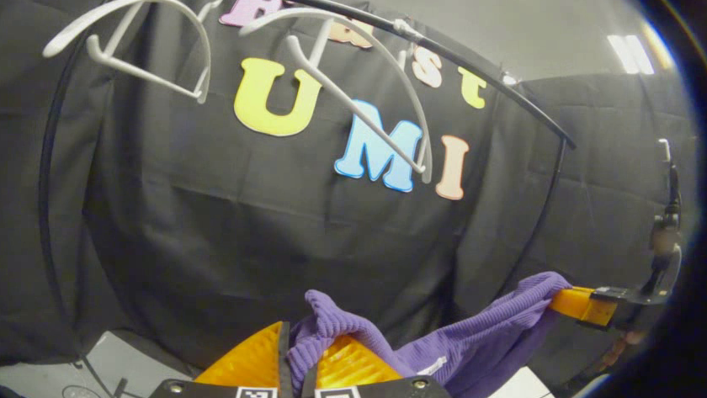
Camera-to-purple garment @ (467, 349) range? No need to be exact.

about 172 millimeters

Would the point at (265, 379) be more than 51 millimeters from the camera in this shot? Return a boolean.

true

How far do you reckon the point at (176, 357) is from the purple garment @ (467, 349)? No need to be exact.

about 1246 millimeters

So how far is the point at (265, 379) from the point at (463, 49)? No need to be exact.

about 1324 millimeters

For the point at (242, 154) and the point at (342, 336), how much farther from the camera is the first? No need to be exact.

about 652 millimeters

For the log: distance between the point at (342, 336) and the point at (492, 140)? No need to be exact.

about 1110 millimeters

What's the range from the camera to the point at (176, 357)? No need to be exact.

about 801 millimeters

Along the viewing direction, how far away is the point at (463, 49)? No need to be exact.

about 958 millimeters

